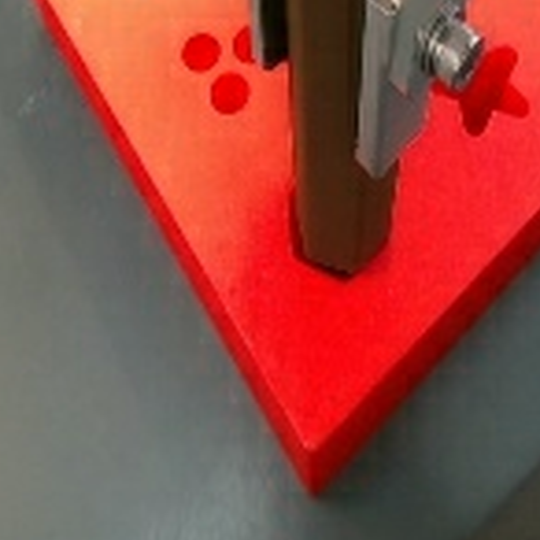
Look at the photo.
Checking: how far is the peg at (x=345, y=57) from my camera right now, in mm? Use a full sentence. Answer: From the lens, the peg at (x=345, y=57) is about 133 mm away.
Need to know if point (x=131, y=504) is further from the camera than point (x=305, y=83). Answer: yep
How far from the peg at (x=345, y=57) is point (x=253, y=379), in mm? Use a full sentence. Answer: The real-world distance between point (x=253, y=379) and the peg at (x=345, y=57) is approximately 101 mm.
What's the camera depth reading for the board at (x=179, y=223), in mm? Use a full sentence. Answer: Relative to the camera, the board at (x=179, y=223) sits at a depth of 197 mm.
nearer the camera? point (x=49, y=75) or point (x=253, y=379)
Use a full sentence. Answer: Weighing point (x=49, y=75) against point (x=253, y=379) for camera distance, the nearer is point (x=253, y=379).
